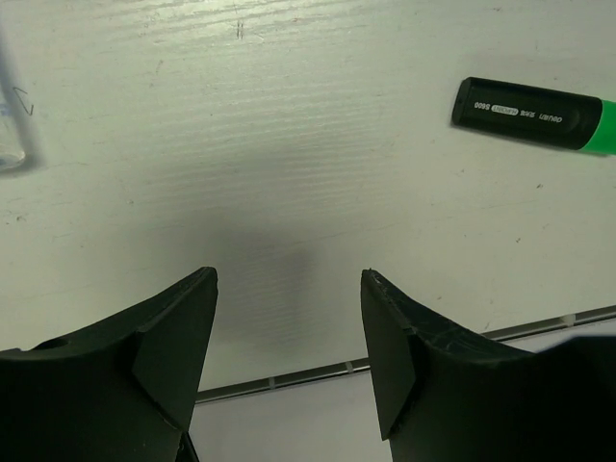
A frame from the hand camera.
**Question:** Am I to the right of the green-ended highlighter, meaning I should slide left?
**Answer:** No.

**Question:** how far forward must the claw go to be level with the green-ended highlighter
**Answer:** Around 8.7 cm.

